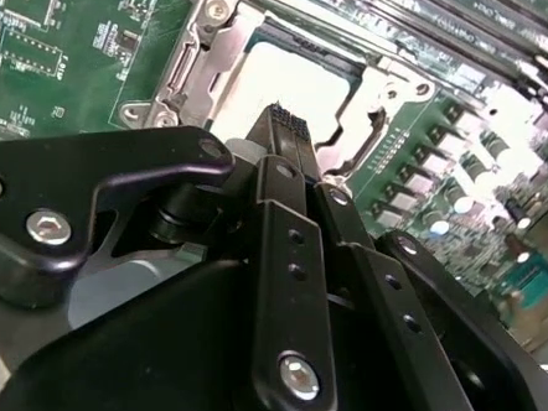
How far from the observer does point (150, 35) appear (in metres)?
0.163

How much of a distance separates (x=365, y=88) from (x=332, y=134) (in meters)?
0.021

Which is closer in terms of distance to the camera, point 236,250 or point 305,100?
point 236,250

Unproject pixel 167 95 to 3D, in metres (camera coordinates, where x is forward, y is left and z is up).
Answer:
(0.172, 0.038, 0.039)

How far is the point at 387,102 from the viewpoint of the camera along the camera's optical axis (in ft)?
0.598

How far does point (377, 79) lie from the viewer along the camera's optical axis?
6.82 inches

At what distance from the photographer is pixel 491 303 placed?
0.842 feet

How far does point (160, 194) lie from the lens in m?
0.108

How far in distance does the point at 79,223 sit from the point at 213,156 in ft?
0.140

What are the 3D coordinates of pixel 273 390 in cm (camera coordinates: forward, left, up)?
(6.2, 0.0, -2.3)

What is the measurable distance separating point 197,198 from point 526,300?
0.675 ft

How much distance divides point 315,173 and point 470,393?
0.207 ft

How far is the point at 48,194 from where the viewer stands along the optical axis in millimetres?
76

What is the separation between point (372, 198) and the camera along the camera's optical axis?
216 mm

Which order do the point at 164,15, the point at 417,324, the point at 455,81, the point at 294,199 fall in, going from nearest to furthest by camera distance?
the point at 417,324, the point at 294,199, the point at 164,15, the point at 455,81

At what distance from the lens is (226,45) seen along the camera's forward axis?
161 millimetres

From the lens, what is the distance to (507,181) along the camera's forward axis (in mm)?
217

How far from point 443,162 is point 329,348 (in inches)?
5.66

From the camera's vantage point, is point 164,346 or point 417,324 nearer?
point 164,346

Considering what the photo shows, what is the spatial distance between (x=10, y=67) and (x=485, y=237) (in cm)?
21.4

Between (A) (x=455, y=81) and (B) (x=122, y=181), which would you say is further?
(A) (x=455, y=81)

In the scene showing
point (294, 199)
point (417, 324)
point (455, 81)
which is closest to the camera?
point (417, 324)

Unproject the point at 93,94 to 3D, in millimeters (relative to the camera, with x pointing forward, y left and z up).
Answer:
(175, 67, 41)
